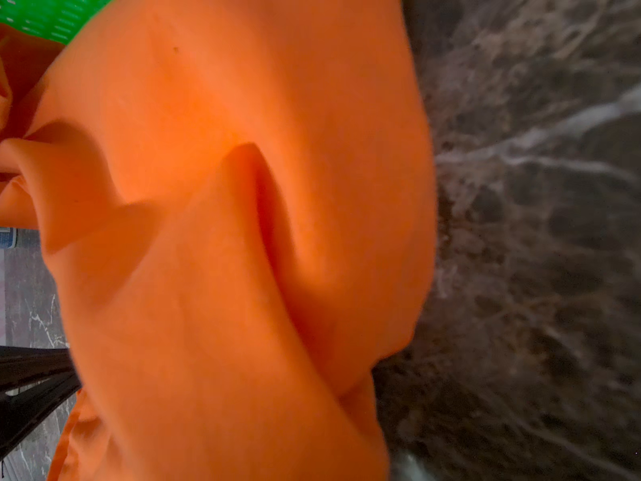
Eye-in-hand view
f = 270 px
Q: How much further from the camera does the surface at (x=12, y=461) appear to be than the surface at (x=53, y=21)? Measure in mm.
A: Roughly 326 millimetres.
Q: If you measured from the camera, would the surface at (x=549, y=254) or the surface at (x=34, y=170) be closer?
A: The surface at (x=549, y=254) is in front.
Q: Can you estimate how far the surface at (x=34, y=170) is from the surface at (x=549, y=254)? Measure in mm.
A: Roughly 222 millimetres in a straight line.
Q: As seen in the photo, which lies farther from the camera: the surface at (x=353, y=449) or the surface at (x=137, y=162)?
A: The surface at (x=137, y=162) lies farther out.
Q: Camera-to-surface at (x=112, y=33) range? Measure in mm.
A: Its depth is about 110 millimetres.
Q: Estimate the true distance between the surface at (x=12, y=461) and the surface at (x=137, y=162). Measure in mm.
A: ~762 millimetres
